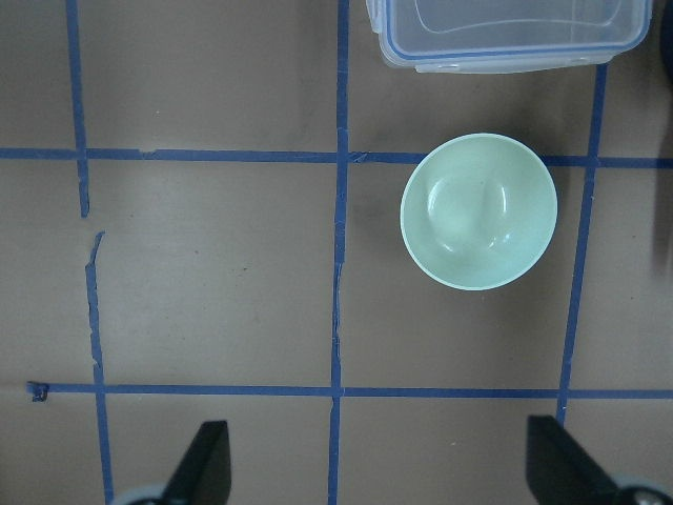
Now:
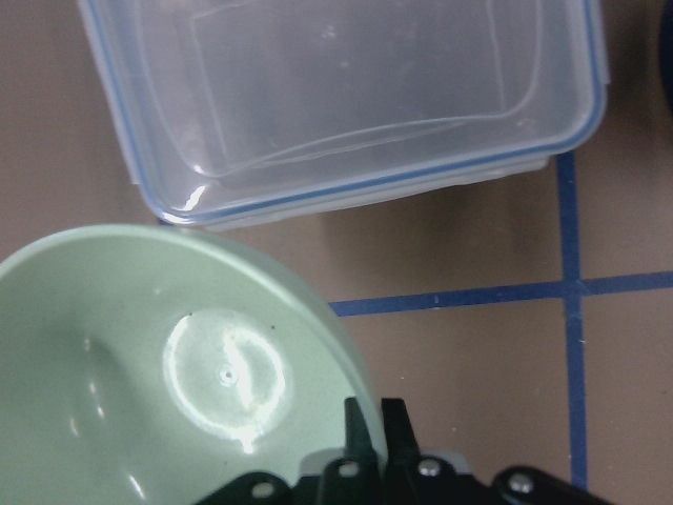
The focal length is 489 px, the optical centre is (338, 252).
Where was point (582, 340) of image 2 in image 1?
[592, 196]
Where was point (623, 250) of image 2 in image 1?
[623, 141]
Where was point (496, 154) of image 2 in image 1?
[590, 46]
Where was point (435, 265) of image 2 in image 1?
[514, 136]
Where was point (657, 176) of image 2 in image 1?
[648, 98]
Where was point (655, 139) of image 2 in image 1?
[649, 75]
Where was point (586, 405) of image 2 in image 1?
[588, 240]
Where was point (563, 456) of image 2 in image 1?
[570, 274]
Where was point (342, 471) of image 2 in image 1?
on the gripper
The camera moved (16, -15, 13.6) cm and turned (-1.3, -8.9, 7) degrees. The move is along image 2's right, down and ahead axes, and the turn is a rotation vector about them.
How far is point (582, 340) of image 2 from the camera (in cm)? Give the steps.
In image 1: (592, 196)
Lens distortion: small
Corrected for the turn = (592, 196) rotated by (1.3, 8.9, -7) degrees = (688, 140)
Shift in y = 140 - 340 = -200 px
Pixels from centre = 140 - 252 = -112 px
Depth = (focal length * move down - pixels from centre * move ahead) / shift = (489 * (-15) - (-112) * 13.6) / (-200) = (-7335 - (-1523.2)) / (-200) = -5811.8 / (-200) = 29.1 cm
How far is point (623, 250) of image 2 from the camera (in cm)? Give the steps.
In image 1: (623, 141)
Lens distortion: small
Corrected for the turn = (623, 141) rotated by (1.3, 8.9, -7) degrees = (719, 73)
Shift in y = 73 - 250 = -177 px
Pixels from centre = 73 - 252 = -179 px
Depth = (focal length * move down - pixels from centre * move ahead) / shift = (489 * (-15) - (-179) * 13.6) / (-177) = (-7335 - (-2434.4)) / (-177) = -4900.6 / (-177) = 27.7 cm
